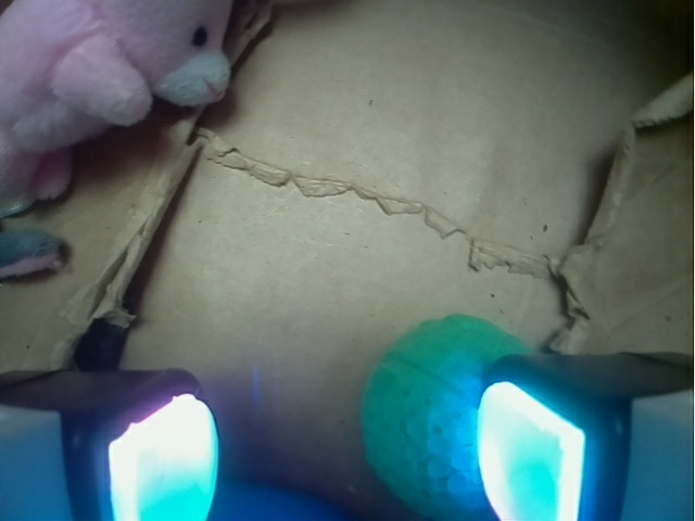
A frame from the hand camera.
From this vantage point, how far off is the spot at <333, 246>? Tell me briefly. About 9.7 cm from the camera.
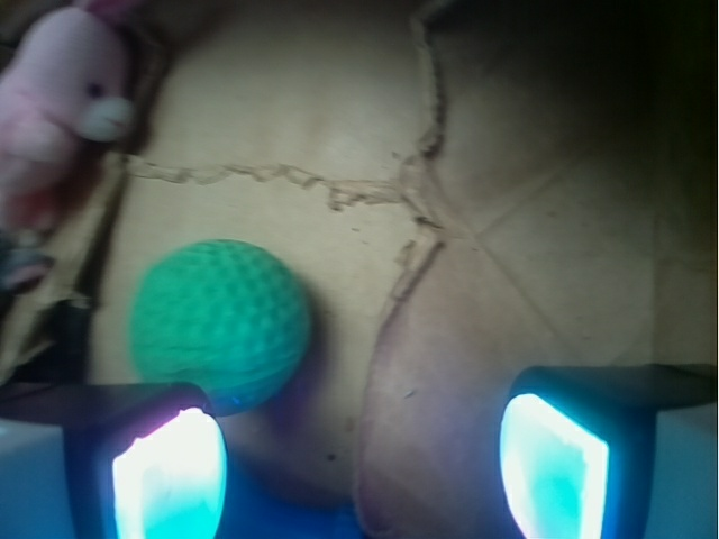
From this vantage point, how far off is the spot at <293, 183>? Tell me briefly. About 11.4 cm from the camera.
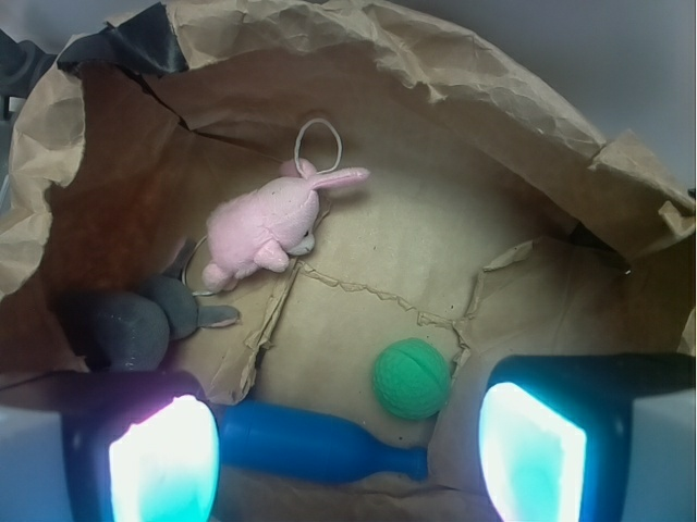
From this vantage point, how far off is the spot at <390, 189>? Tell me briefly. About 23.2 cm from the camera.
